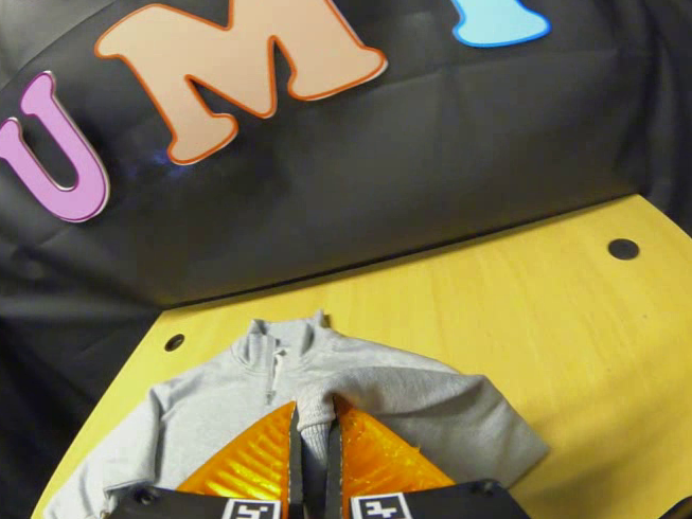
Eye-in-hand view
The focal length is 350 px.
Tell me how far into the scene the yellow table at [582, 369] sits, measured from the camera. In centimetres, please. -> 29.6 centimetres
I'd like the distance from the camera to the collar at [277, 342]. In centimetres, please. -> 52.2 centimetres
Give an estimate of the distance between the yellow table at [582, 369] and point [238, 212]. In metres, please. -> 0.562 metres
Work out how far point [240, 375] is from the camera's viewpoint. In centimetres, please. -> 47.0 centimetres
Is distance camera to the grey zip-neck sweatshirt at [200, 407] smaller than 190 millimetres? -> No
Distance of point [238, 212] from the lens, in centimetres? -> 54.6 centimetres
